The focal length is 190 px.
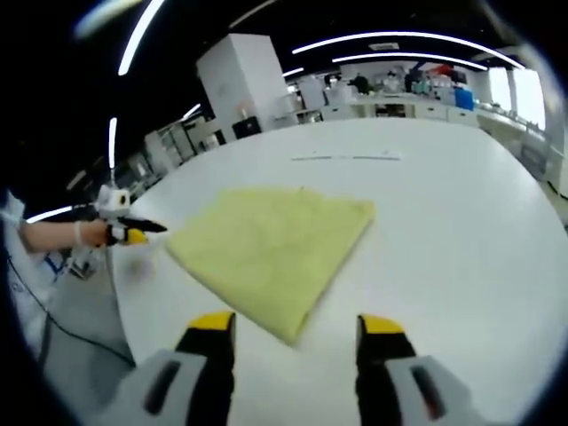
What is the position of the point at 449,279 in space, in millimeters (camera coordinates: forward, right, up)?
(133, 156, -51)

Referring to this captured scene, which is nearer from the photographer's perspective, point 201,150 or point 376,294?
point 376,294

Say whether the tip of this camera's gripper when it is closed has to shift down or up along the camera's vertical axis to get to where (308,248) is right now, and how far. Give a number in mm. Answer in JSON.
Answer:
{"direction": "up", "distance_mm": 31}

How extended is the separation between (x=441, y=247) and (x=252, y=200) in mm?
332

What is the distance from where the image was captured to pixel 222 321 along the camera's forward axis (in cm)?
9.4

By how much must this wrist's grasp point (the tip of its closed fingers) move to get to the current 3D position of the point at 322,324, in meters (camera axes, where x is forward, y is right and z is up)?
(0.020, 0.015, -0.030)

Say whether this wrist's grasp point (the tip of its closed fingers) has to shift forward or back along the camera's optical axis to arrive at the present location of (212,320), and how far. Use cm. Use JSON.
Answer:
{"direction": "back", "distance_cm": 3.5}

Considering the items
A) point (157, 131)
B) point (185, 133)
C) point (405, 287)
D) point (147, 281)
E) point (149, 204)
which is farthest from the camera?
point (185, 133)

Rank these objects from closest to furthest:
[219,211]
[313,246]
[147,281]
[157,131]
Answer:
[313,246] → [147,281] → [219,211] → [157,131]

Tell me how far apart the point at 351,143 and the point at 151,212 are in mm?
805

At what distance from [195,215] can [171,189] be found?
1.893 ft

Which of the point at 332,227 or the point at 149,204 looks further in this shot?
the point at 149,204

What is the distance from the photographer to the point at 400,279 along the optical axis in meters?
0.157

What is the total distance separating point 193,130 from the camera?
15.985 feet

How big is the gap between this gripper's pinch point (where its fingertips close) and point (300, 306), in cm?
4.2

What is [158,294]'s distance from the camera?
23.3 cm

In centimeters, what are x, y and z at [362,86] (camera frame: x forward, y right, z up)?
(403.9, 203.8, 415.8)

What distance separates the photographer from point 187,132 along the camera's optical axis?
4.916 metres

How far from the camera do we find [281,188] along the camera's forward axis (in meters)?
0.377

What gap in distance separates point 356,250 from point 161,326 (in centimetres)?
27.4

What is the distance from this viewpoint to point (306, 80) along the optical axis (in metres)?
1.840

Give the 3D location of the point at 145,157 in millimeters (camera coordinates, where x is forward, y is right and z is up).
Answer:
(4108, -4561, 2177)

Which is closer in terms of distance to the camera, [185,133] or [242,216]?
[242,216]

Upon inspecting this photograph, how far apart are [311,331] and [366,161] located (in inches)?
14.35

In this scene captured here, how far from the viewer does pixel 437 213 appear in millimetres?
202

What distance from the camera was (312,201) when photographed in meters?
0.302

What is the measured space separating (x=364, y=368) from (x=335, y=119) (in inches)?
97.48
